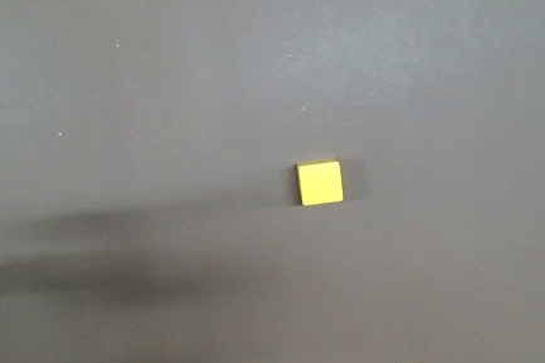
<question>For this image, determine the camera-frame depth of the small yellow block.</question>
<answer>The small yellow block is at a depth of 61.3 centimetres.</answer>
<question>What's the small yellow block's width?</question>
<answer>The physical width of the small yellow block comes out to 5.0 centimetres.</answer>
